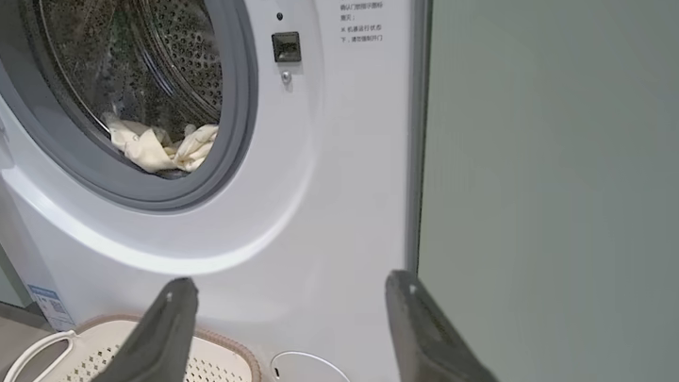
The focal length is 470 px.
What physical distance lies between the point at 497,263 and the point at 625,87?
0.16 meters

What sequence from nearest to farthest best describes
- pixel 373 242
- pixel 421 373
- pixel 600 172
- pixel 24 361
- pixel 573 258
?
pixel 421 373 → pixel 600 172 → pixel 573 258 → pixel 373 242 → pixel 24 361

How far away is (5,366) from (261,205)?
636mm

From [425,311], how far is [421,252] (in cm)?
31.8

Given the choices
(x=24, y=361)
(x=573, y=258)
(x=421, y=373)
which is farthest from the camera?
(x=24, y=361)

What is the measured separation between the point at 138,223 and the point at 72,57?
0.21 metres

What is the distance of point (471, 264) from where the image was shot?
1.283ft

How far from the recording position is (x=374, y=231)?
0.40 m

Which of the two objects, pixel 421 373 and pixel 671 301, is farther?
pixel 671 301

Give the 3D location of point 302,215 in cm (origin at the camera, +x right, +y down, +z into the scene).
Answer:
(-3.6, 2.3, 41.6)

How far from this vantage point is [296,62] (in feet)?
1.19

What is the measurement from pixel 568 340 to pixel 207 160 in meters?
0.37

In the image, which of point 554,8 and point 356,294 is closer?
point 554,8

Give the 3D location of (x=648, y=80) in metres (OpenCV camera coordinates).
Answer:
(0.183, -0.065, 0.292)

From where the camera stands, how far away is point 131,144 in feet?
1.76

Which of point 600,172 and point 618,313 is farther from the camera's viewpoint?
point 618,313

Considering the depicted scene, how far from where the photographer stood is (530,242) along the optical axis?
1.203 ft

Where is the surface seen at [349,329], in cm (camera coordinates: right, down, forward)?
(0.9, 14.8, 47.7)

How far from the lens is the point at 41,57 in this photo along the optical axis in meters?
0.50

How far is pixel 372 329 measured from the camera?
1.534ft

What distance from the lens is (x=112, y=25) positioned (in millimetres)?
509

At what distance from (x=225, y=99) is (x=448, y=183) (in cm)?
20.0

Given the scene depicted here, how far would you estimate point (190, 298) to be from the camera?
0.09 meters
